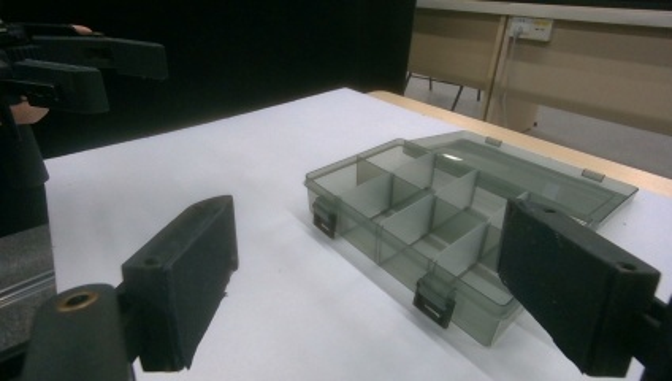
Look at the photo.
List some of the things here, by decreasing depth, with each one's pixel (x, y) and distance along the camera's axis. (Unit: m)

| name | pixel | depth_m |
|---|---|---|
| white power strip | [536, 29] | 1.416 |
| clear plastic compartment box | [430, 211] | 0.288 |

